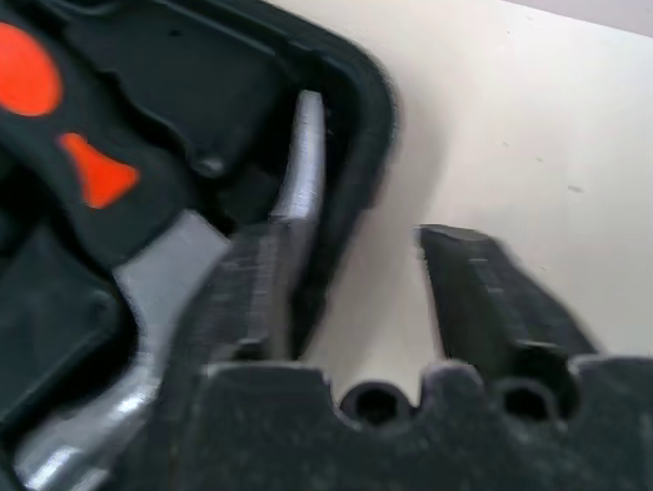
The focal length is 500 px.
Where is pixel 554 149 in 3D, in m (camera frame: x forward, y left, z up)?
(0.138, -0.064, 0.027)

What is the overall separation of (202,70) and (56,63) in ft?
0.134

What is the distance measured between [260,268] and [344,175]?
0.152ft

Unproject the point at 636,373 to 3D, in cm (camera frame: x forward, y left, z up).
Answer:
(6.3, -3.9, -1.6)

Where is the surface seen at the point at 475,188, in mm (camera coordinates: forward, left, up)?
(136, -41, 16)

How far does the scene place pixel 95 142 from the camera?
12.4cm

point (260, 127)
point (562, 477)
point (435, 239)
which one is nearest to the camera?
point (562, 477)

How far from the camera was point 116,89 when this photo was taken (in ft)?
0.449

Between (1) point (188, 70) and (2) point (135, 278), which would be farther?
(1) point (188, 70)

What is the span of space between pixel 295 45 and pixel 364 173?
0.041 m

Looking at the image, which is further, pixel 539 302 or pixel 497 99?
pixel 497 99

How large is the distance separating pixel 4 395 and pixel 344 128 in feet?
0.346

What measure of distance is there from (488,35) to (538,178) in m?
0.051

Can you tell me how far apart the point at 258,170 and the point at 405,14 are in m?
0.075

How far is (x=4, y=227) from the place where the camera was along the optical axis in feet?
0.426

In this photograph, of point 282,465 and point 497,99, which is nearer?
point 282,465

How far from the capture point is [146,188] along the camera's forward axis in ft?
0.386

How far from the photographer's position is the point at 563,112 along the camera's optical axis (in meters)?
0.141

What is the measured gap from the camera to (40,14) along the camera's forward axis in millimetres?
149

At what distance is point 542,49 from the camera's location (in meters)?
0.149

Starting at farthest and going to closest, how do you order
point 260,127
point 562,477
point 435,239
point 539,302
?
point 260,127
point 435,239
point 539,302
point 562,477

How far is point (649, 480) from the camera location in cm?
5.1

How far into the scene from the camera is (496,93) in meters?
0.146
